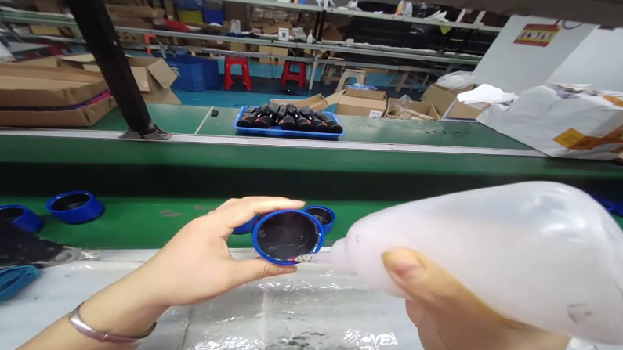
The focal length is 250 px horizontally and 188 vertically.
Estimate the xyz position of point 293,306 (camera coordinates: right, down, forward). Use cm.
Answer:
(-2.3, 21.8, 29.1)

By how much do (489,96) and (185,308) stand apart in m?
1.377

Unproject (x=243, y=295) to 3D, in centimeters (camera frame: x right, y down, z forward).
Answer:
(-8.6, 20.3, 29.4)

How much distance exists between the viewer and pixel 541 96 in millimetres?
885

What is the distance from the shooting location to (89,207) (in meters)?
0.367

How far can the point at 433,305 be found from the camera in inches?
3.81

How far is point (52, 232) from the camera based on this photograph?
14.04 inches

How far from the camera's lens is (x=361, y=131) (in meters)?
0.852

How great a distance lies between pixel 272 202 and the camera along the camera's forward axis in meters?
0.197

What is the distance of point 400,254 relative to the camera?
0.340ft

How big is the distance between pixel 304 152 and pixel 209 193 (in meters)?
0.376

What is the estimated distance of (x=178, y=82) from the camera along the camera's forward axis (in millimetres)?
3101

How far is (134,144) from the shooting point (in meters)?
0.623

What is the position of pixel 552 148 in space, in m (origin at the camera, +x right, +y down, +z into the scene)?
(0.785, -0.110, 0.865)
